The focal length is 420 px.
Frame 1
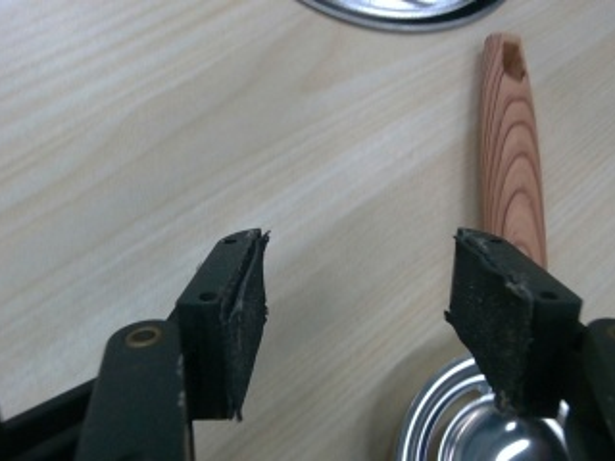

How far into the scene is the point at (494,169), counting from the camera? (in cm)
14.7
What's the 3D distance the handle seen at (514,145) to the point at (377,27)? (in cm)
7.8
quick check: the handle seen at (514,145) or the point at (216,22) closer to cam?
handle seen at (514,145)
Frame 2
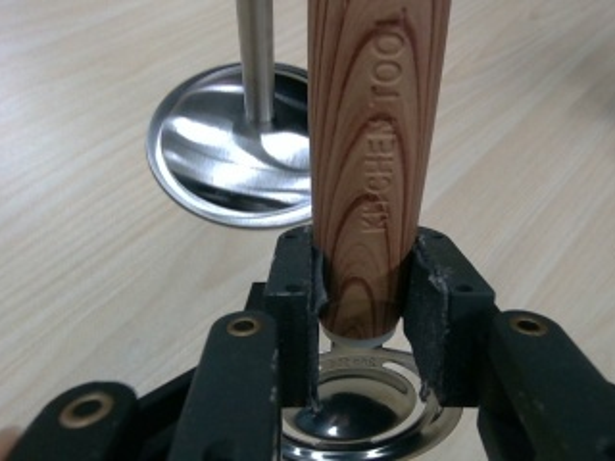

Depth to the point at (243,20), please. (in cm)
22.3
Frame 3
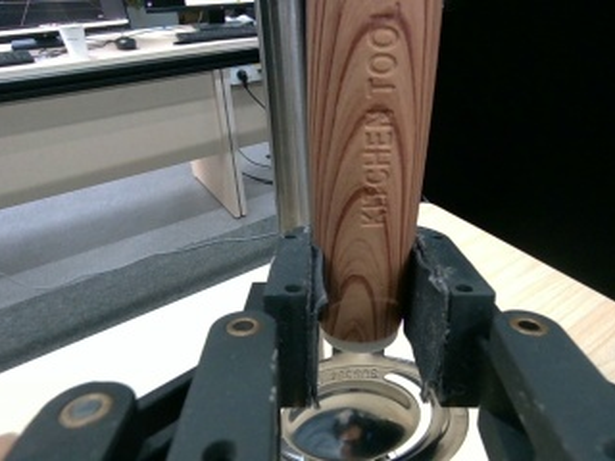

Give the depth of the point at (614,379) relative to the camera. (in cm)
40.2
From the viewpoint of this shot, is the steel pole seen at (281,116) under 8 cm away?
No
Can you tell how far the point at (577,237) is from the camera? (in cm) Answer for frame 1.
15.2
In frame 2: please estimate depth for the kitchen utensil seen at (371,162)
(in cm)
8.2
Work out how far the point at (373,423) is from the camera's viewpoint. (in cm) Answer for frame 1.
12.4
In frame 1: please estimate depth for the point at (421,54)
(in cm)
17.6
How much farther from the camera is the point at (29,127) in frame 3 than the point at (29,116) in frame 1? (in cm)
115.7
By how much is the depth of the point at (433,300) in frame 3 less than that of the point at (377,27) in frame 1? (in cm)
9.5
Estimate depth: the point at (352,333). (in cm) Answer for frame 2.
10.2
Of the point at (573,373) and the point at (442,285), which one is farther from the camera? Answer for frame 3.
point at (442,285)
